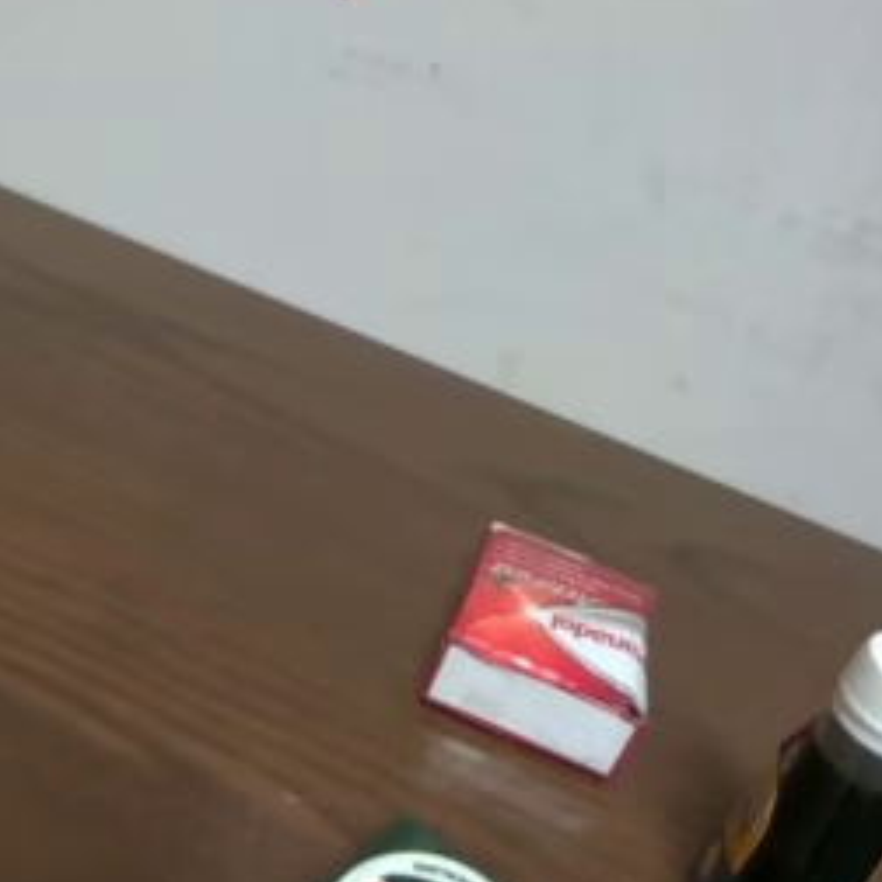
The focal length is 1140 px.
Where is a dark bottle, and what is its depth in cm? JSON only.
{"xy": [796, 855], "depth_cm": 29.7}
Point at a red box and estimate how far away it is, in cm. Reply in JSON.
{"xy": [547, 652], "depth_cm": 37.2}
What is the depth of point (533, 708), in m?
0.371
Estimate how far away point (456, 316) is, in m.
0.597
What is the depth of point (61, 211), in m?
0.621
